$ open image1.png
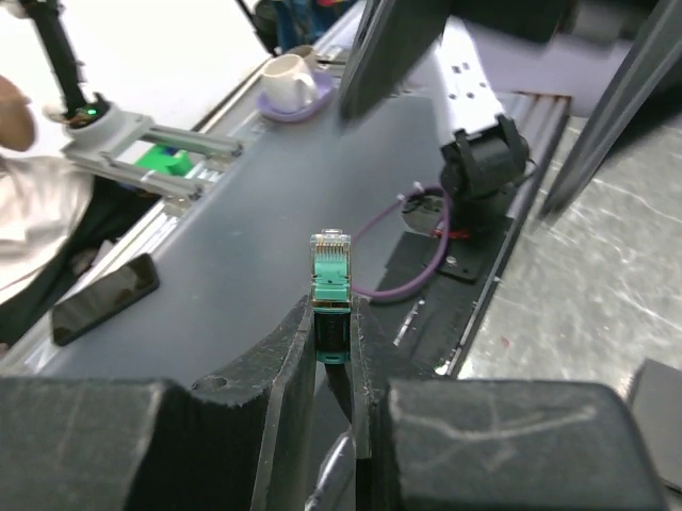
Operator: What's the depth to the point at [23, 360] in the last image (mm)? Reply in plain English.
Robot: Around 595 mm.
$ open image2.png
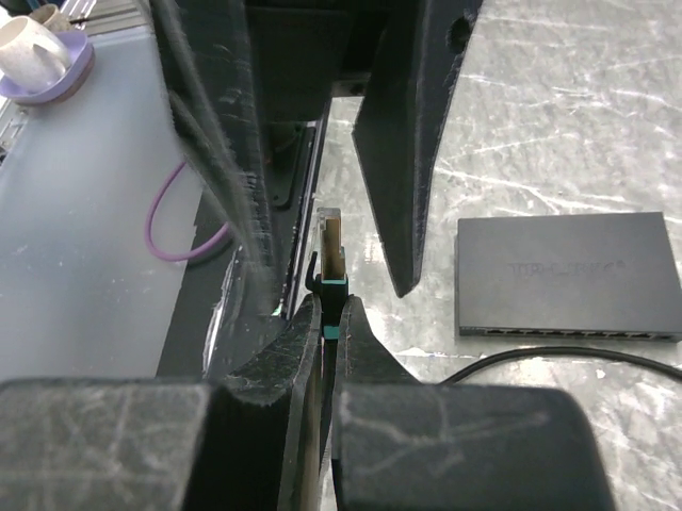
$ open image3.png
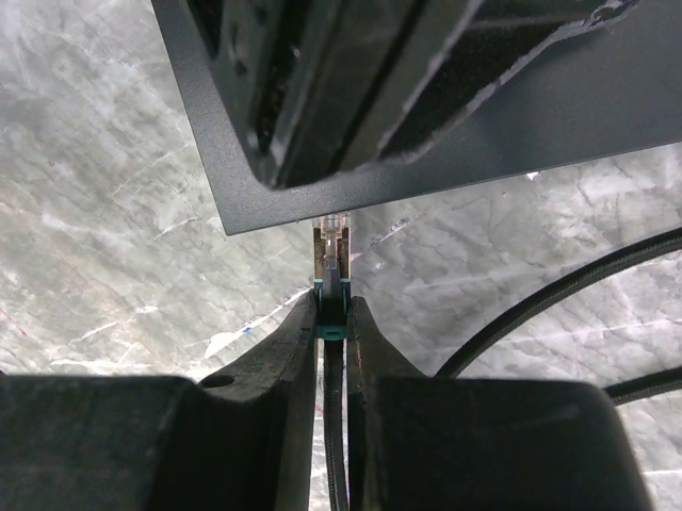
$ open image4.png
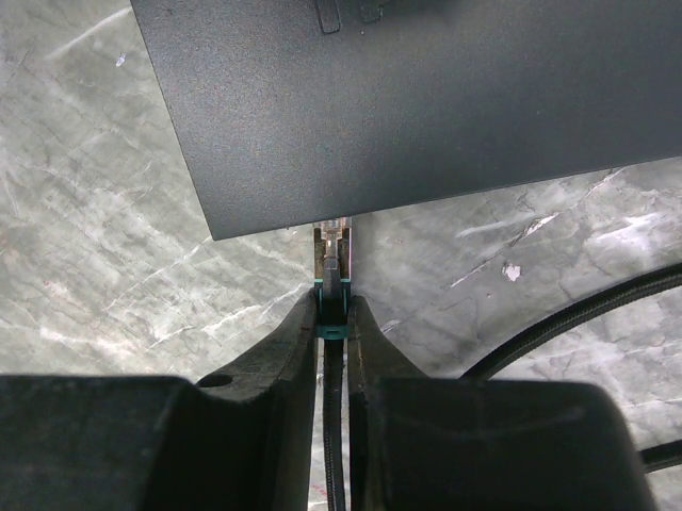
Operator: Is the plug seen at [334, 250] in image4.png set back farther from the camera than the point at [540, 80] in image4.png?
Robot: Yes
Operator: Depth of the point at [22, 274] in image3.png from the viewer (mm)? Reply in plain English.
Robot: Estimated at 184 mm.
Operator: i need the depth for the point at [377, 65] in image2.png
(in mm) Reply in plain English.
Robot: Approximately 143 mm.
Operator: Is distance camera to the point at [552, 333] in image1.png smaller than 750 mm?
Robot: Yes
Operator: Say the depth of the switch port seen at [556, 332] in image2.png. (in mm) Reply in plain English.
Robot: 322 mm or so.
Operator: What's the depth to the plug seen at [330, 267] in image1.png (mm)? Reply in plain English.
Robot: The camera is 122 mm from the plug seen at [330, 267] in image1.png.
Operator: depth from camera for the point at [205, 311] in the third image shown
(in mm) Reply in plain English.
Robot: Roughly 176 mm from the viewpoint.
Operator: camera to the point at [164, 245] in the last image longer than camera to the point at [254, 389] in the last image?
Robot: Yes
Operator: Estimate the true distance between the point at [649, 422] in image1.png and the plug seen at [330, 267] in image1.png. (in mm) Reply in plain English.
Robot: Around 374 mm.
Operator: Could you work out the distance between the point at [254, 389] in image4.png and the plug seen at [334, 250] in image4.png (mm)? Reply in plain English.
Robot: Looks like 64 mm.
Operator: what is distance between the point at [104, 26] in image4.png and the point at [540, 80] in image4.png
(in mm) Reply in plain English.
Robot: That's roughly 125 mm.
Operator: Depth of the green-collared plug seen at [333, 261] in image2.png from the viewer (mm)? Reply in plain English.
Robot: About 139 mm.
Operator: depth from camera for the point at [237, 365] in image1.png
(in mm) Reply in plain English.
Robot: Approximately 85 mm.
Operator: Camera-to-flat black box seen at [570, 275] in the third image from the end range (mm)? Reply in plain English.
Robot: The depth is 324 mm.
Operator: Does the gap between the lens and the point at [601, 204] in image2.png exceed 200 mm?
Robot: Yes
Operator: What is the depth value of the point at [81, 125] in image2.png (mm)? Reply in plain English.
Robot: Around 621 mm.
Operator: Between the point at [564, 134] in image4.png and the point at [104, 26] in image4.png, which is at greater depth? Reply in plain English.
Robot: It's the point at [104, 26] in image4.png.
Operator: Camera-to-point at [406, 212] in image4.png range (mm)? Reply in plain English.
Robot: 136 mm, roughly.
